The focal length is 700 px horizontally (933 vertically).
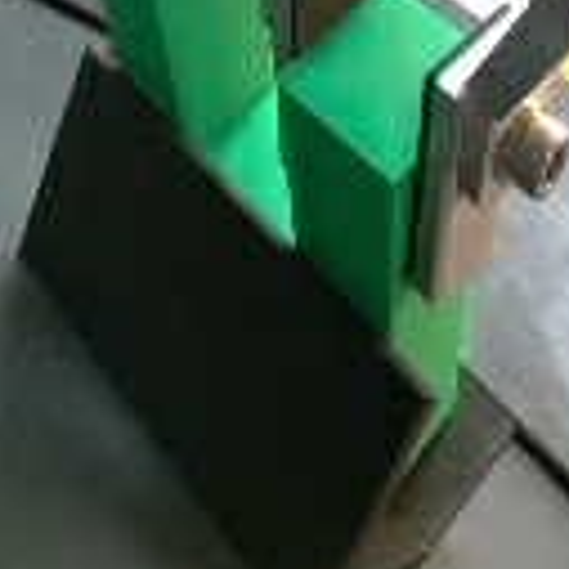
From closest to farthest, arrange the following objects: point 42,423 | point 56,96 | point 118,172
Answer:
1. point 42,423
2. point 118,172
3. point 56,96

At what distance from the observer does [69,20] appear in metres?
0.494

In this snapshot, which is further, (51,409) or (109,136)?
(109,136)

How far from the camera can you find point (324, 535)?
144 mm

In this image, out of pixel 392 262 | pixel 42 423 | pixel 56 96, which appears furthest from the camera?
pixel 56 96

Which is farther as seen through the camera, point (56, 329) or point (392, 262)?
point (56, 329)

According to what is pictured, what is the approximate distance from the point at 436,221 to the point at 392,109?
18mm

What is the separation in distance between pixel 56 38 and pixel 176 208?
29.6cm

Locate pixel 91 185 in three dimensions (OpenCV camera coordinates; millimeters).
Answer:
(-50, -19, 188)

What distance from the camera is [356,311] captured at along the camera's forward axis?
5.70 inches

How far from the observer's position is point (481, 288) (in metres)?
0.392

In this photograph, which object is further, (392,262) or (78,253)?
(78,253)

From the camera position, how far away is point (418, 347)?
15.7 cm

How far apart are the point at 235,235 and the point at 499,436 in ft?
0.313

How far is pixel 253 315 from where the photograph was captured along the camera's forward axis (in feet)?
0.514

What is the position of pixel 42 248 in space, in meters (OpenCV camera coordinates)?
(-0.066, -0.007, 0.198)

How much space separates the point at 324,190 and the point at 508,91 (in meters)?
0.041

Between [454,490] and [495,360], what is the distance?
18.4cm

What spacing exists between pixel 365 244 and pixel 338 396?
0.084ft

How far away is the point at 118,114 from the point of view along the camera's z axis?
18.4cm

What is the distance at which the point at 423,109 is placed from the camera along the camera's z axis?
0.118 metres

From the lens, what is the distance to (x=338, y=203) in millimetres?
133

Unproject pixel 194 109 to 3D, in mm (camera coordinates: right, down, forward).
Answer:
(-22, -33, 180)
